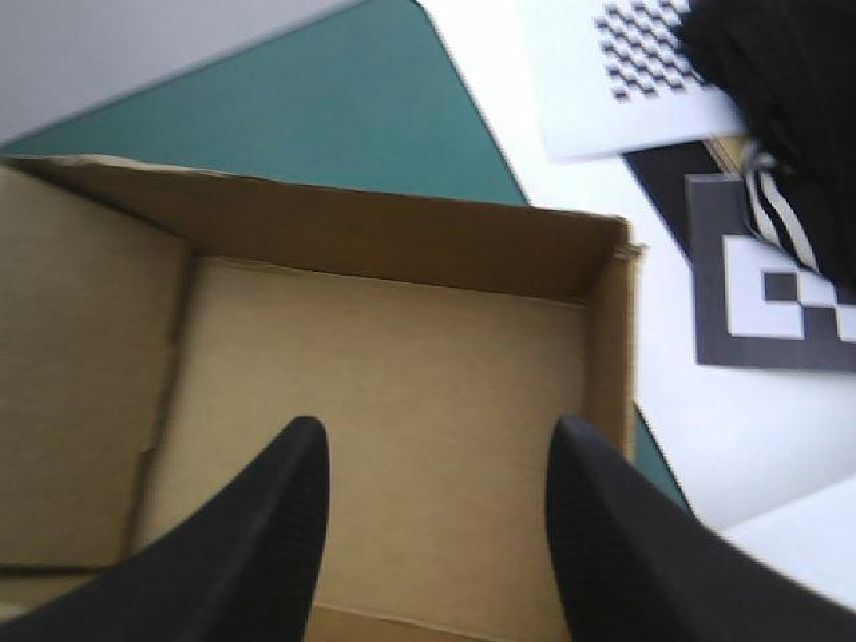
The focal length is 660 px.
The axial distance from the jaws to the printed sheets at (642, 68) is 35 cm.
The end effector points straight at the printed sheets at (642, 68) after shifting 14 cm right and 6 cm up.
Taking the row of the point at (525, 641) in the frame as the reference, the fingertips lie above it.
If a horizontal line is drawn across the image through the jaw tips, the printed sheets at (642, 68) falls above it.
